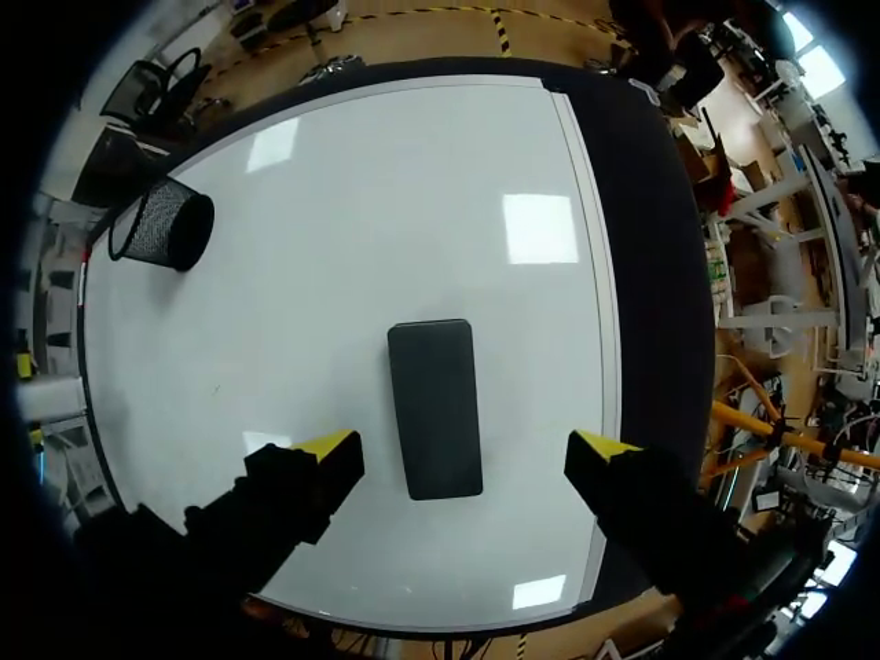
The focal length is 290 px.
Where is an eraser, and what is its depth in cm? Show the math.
Location: (436, 407)
Opposite edges: (395, 413), (476, 407)
Size in pixels = √((476 - 395)² + (413 - 407)²) = 81 px
Actual size ≈ 4.6 cm
Depth = focal length · actual size / size in pixels = 290 · 4.6 / 81 = 16.5 cm
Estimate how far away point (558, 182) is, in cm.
19.8
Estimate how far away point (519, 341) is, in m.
0.197
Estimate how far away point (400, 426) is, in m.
0.158
